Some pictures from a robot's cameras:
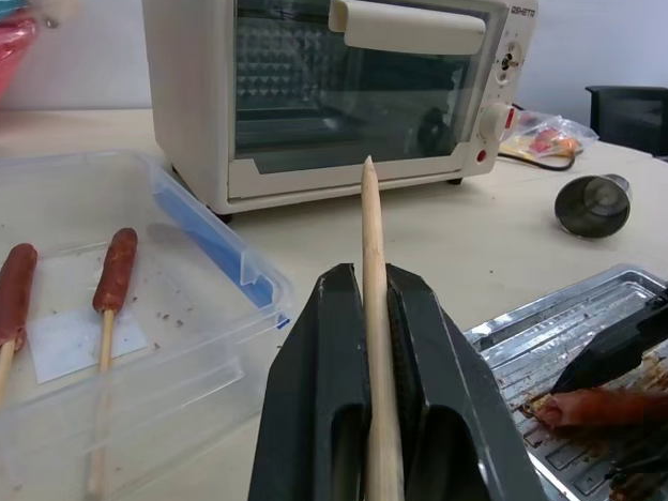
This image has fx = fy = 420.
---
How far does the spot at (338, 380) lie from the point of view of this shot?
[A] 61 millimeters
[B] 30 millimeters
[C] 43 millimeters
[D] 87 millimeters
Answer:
A
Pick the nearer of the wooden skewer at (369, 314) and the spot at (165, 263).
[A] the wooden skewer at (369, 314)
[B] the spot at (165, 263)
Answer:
A
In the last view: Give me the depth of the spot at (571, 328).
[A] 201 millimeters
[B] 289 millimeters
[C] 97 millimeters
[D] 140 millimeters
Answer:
B
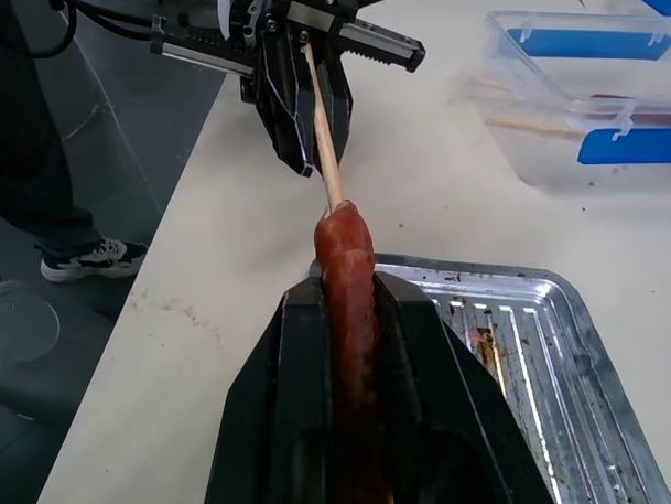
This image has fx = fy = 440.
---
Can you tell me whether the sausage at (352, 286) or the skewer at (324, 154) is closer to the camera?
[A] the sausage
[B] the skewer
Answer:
A
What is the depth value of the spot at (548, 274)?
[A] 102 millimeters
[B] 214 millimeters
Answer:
B
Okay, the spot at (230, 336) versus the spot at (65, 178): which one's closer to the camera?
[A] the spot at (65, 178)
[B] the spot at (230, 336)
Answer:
B
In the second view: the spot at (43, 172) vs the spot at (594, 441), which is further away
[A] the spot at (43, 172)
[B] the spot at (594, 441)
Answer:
A
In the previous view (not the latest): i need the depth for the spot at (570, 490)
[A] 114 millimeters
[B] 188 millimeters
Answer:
B
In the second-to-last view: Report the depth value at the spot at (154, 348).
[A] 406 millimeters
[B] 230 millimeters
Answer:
B
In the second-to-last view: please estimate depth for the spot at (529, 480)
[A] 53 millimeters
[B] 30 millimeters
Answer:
A
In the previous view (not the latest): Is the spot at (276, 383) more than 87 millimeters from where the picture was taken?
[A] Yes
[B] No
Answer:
B
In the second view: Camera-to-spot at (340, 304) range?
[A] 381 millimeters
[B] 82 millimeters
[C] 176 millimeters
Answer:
B
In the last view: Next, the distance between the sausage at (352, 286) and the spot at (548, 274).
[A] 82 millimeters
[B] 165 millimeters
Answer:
B
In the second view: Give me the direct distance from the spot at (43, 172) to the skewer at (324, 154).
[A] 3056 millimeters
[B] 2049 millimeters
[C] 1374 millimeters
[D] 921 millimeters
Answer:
D
